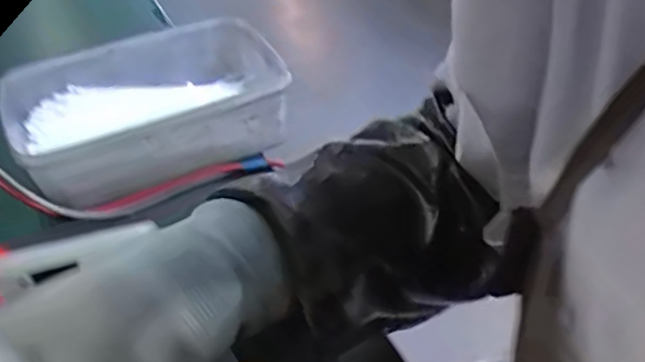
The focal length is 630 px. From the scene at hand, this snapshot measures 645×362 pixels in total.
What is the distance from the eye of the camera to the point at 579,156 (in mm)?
195

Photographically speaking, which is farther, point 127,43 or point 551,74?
point 127,43

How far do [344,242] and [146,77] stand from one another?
0.43 metres

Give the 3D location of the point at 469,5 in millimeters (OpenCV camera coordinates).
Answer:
(51, -61, 219)

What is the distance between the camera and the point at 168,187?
504 millimetres

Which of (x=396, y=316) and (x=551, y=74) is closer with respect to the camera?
(x=551, y=74)

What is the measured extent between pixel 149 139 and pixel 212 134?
0.05 metres

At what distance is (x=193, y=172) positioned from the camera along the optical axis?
513 mm

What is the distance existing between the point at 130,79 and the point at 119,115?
0.06 meters

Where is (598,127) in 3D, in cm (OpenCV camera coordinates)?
(8.3, -1.6, 18.8)

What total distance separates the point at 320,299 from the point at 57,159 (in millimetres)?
280

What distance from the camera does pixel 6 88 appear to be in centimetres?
56.0

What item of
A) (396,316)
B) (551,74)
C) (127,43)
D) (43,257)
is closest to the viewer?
(551,74)

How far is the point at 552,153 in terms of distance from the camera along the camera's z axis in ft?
0.69

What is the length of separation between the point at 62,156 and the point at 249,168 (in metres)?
0.14

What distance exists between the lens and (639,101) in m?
0.18

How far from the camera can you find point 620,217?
18.4 cm

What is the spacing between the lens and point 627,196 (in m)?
0.18

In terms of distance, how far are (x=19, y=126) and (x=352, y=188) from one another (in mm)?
366

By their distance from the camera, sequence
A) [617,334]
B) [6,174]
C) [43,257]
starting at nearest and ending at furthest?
1. [617,334]
2. [43,257]
3. [6,174]

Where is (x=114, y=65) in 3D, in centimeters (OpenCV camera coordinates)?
(-19.4, -10.8, 58.7)

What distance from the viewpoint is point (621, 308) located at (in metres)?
0.18

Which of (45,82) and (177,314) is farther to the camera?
(45,82)
